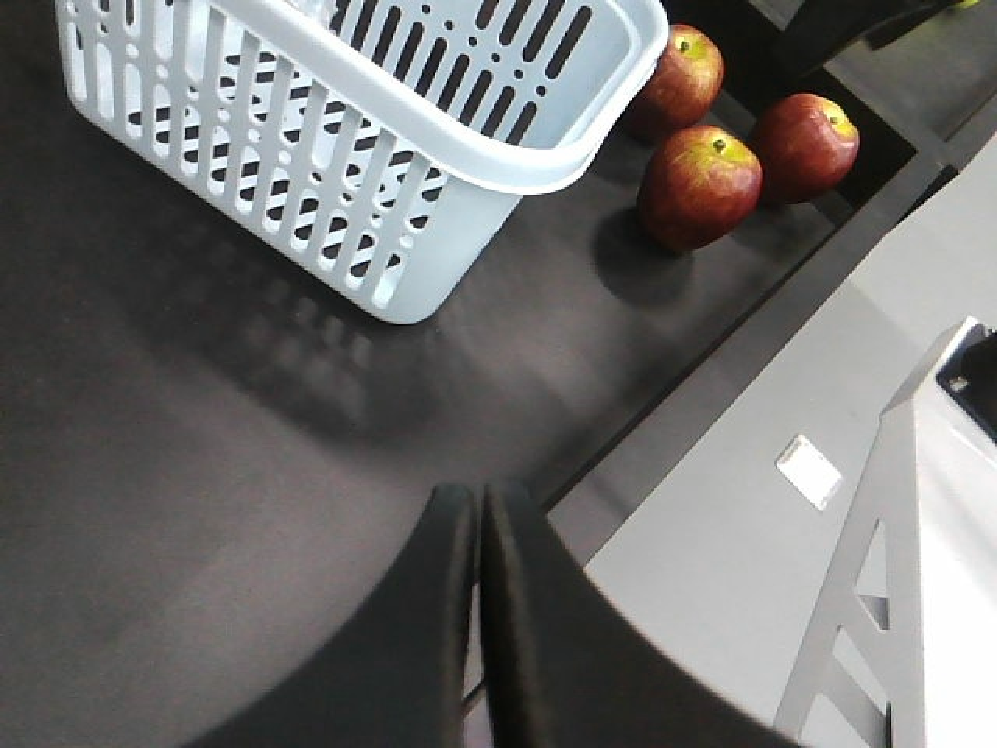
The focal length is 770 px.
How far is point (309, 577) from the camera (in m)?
0.32
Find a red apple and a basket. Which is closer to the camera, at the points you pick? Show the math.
Red apple: pixel (701, 187), depth ≈ 47.9 cm
Basket: pixel (399, 89), depth ≈ 27.6 cm
Compare the depths: 27.6 < 47.9
Answer: basket
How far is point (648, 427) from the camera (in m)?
0.35
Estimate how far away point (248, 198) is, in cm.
38.8
